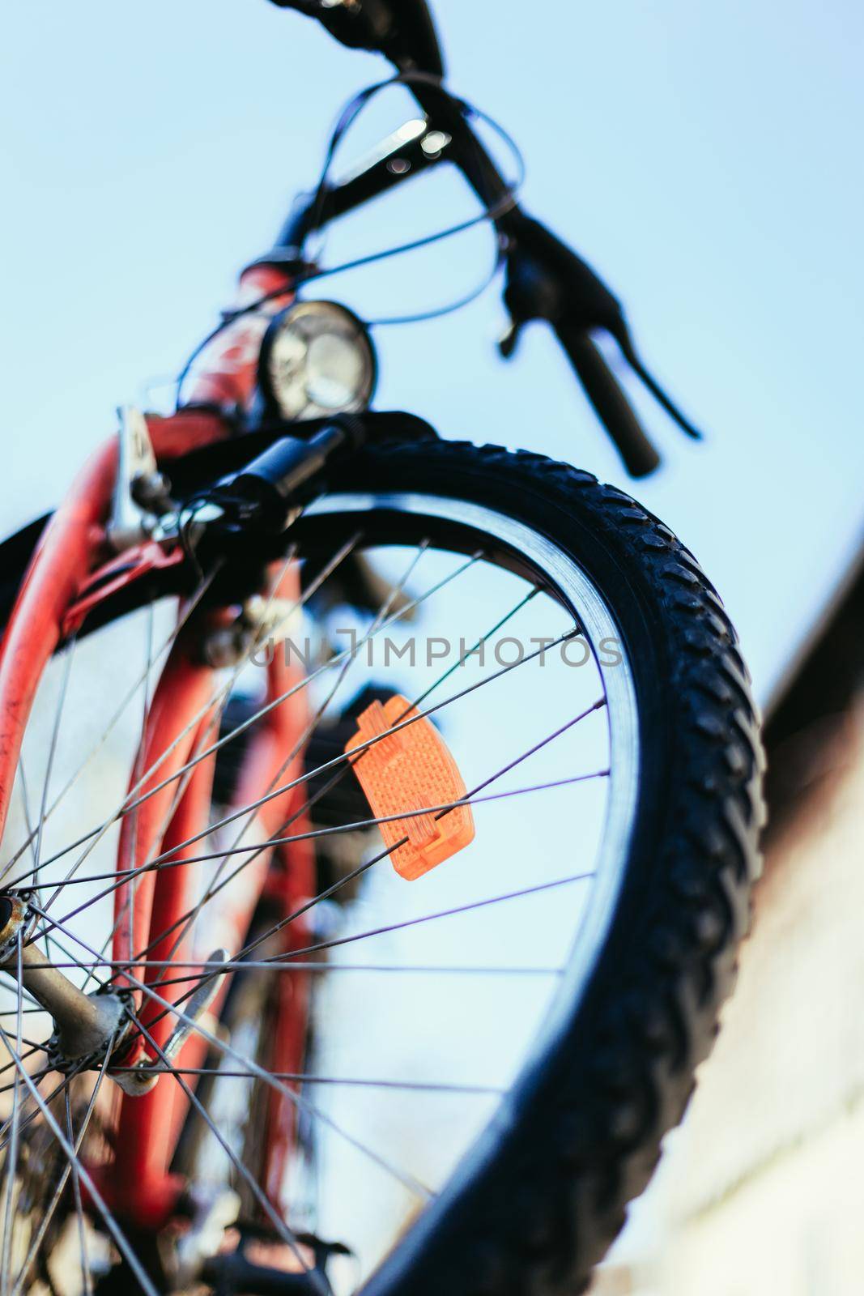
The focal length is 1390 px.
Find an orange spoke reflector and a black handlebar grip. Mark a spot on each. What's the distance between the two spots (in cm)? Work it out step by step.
Orange spoke reflector: at (410, 786), depth ≈ 54.3 cm
Black handlebar grip: at (608, 399), depth ≈ 76.3 cm
Difference across the image ≈ 21.7 cm
Depth difference = 76.3 − 54.3 = 22.0 cm
Total distance = √(difference across the image² + depth difference²) = √(21.7² + 22.0²) = 30.9 cm
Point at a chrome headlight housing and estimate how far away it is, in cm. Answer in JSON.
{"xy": [317, 362], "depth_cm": 77.9}
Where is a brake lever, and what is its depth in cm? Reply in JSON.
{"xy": [569, 301], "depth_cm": 76.1}
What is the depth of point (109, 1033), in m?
0.53
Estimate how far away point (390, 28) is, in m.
0.70
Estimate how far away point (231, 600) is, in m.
0.68
